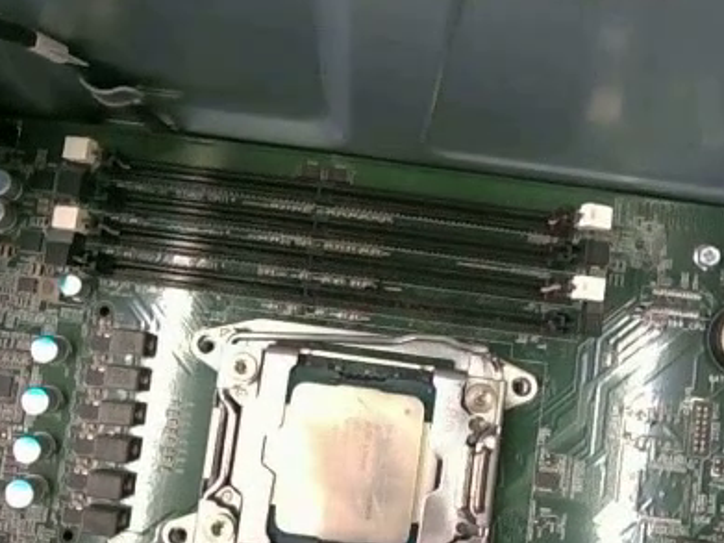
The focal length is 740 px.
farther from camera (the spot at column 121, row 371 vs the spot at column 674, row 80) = the spot at column 121, row 371
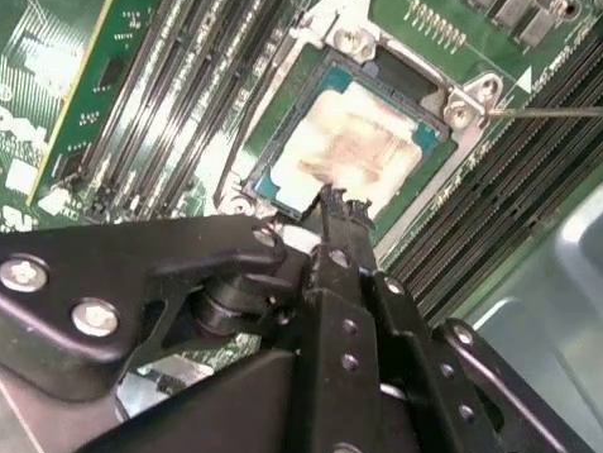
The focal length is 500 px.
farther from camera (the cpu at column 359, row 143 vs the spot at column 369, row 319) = the cpu at column 359, row 143
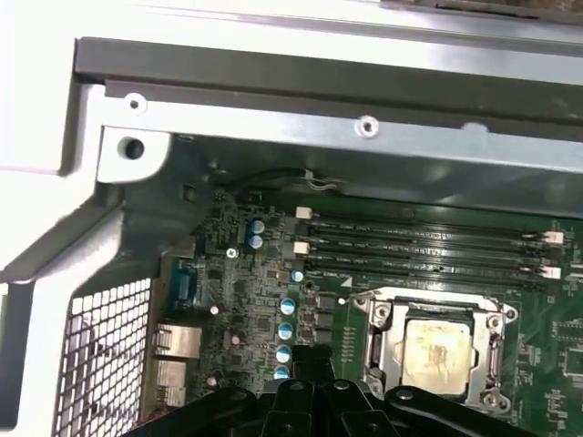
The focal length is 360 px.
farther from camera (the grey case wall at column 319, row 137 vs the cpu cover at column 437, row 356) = the cpu cover
